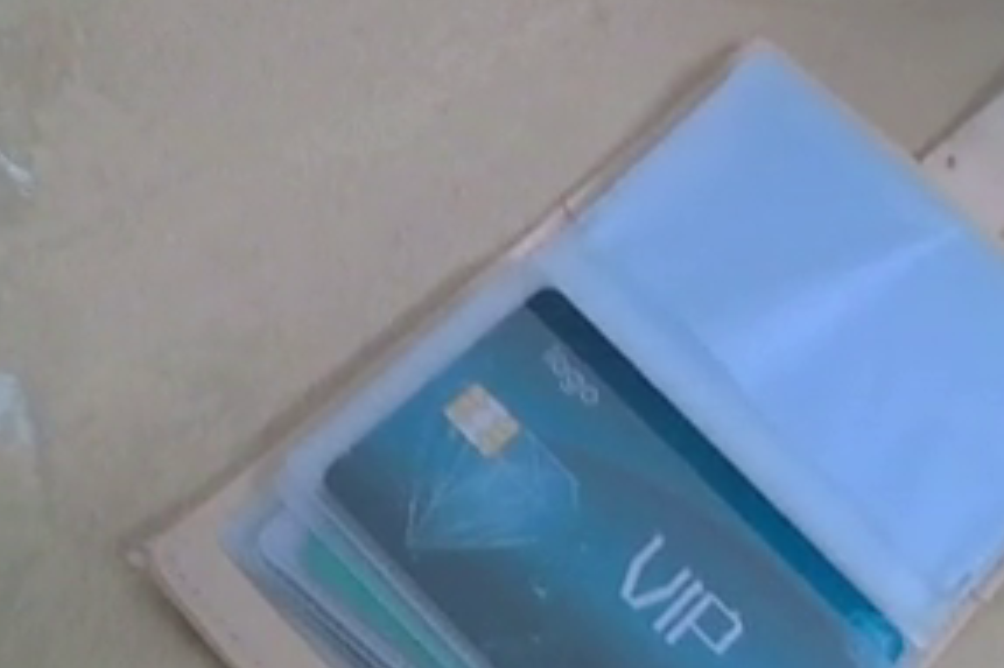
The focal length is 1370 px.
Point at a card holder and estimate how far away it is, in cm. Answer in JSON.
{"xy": [718, 285], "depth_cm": 25.2}
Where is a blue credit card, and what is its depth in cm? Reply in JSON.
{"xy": [599, 561], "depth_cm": 22.2}
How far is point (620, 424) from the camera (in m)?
0.231
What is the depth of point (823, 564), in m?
0.231
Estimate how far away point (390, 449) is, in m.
0.221
